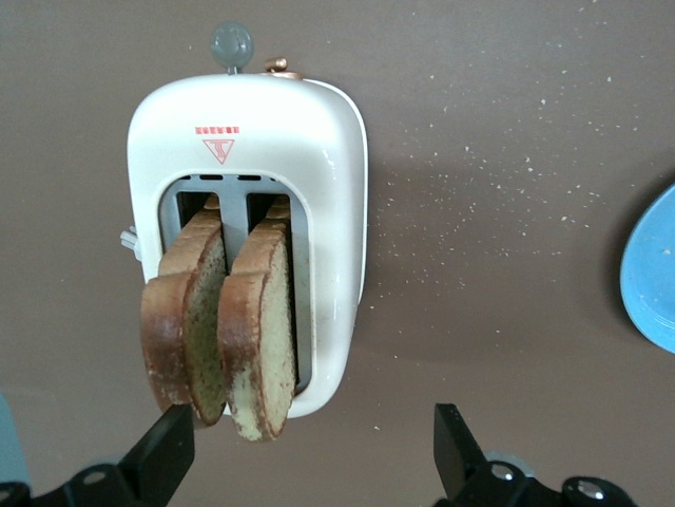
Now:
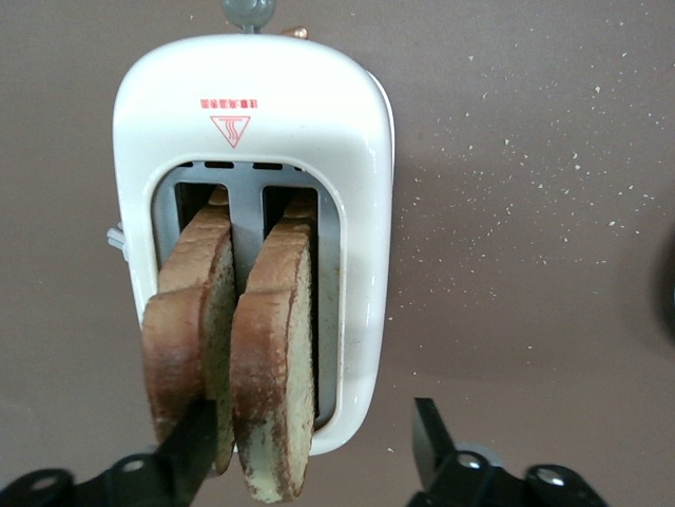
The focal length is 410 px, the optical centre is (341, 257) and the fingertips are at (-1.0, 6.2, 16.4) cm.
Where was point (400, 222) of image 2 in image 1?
[376, 221]
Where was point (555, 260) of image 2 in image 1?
[515, 252]
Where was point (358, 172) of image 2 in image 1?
[320, 180]
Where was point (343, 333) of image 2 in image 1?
[314, 311]
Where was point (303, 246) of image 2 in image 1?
[277, 240]
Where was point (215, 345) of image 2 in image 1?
[203, 320]
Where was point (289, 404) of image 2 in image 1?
[264, 359]
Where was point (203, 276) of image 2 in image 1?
[193, 264]
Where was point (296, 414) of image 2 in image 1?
[274, 373]
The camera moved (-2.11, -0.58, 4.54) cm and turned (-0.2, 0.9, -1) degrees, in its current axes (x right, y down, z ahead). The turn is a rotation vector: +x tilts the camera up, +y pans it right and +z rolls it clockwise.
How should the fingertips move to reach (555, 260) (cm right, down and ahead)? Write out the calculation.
Match in image 1: (515, 252)
Lens distortion: small
Corrected for the turn = (515, 252) rotated by (0.2, -0.9, 1) degrees = (508, 254)
Disparity in x = 508 - 555 = -47 px
Pixels from centre = 508 - 341 = 167 px
Depth = (focal length * move right - pixels from centre * move ahead) / disparity = (410 * (-2.11) - 167 * 4.54) / (-47) = (-865.1 - 758.18) / (-47) = -1623.28 / (-47) = 34.5 cm
Right of the camera ≈ 18.2 cm
Down from the camera ≈ 0.2 cm
Offset = (right, down, depth) - fingertips = (18.2, 0.2, 34.5) - (-1.0, 6.2, 16.4) = (19.2, -6.0, 18.1) cm
Between the fingers? no
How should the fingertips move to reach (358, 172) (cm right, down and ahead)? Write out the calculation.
Match in image 1: (320, 180)
Lens distortion: small
Corrected for the turn = (320, 180) rotated by (0.2, -0.9, 1) degrees = (315, 178)
Disparity in x = 315 - 358 = -43 px
Pixels from centre = 315 - 341 = -26 px
Depth = (focal length * move right - pixels from centre * move ahead) / disparity = (410 * (-2.11) - (-26) * 4.54) / (-43) = (-865.1 - (-118.04)) / (-43) = -747.06 / (-43) = 17.4 cm
Right of the camera = (x - centre x) * depth / focal length = (358 - 341) * 17.4 / 410 = 0.7 cm
Down from the camera = (y - centre y) * depth / focal length = (172 - 257) * 17.4 / 410 = -3.6 cm
Offset = (right, down, depth) - fingertips = (0.7, -3.6, 17.4) - (-1.0, 6.2, 16.4) = (1.7, -9.8, 1.0) cm
Between the fingers? no
